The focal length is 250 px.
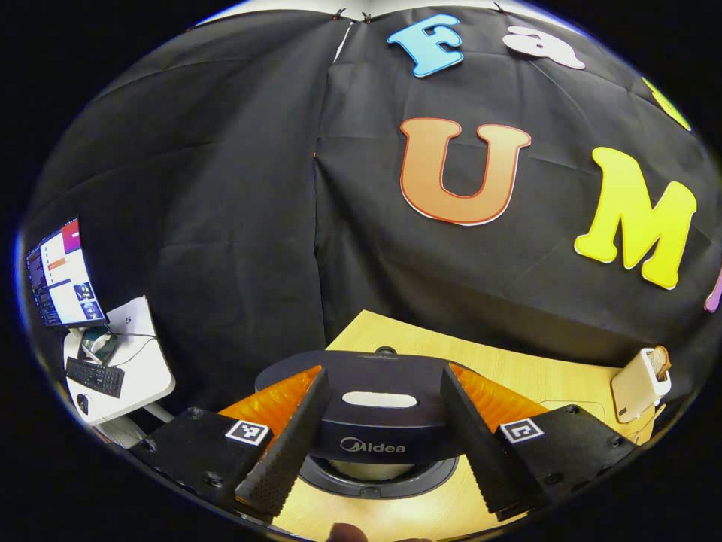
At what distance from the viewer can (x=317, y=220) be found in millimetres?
719

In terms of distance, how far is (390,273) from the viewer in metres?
0.626

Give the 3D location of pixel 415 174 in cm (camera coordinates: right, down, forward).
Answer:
(12.7, -26.9, 52.8)

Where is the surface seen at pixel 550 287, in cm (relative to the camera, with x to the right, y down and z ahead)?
(40.4, 4.1, 39.3)

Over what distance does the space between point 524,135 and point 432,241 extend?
0.366 m

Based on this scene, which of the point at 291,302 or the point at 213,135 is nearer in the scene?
the point at 213,135

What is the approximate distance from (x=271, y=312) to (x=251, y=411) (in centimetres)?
72.5

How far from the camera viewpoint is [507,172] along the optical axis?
1.302ft

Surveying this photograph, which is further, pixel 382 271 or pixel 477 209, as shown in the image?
pixel 382 271

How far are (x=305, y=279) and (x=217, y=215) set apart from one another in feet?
1.204

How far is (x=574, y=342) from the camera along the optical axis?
394mm

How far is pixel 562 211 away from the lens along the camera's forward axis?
339 mm

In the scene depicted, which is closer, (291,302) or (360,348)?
(360,348)

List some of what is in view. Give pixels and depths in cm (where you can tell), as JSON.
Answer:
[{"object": "holder", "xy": [638, 388]}, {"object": "monitor", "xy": [62, 275]}, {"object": "dark rice cooker", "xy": [374, 433], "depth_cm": 10.6}]

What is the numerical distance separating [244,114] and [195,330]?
0.784 meters

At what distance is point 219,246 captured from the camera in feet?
1.989

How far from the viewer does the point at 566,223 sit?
1.115 ft

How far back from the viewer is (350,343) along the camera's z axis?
58.5 cm
